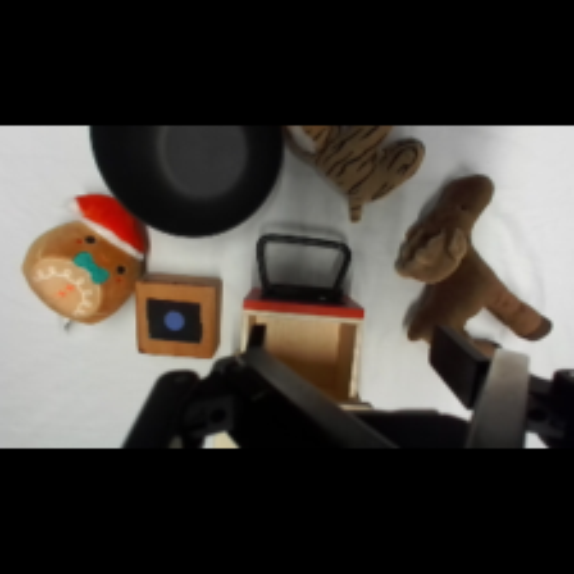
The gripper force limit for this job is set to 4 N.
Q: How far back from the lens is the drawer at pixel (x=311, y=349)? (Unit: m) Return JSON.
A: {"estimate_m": 0.389}
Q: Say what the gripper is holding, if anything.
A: The gripper does not appear to be holding anything.
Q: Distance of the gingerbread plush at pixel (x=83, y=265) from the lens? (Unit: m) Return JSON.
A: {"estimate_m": 0.319}
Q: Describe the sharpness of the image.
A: Slightly blurry, low resolution
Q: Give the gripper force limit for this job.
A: 4 N
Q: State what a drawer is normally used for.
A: Storing small items
